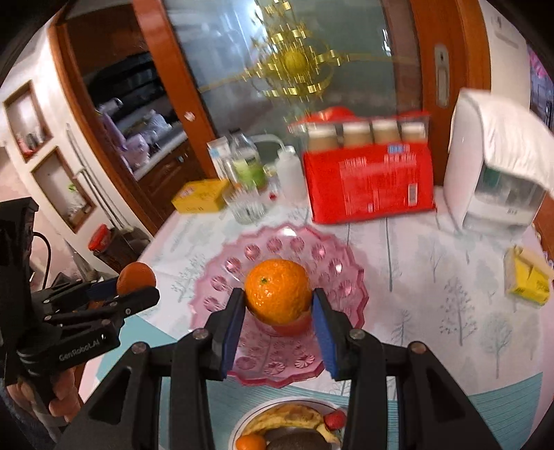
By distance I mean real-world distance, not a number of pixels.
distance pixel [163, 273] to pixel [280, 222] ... 32 cm.
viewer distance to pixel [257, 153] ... 53 cm.
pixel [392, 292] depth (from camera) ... 31 cm.
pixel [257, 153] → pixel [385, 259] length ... 41 cm.
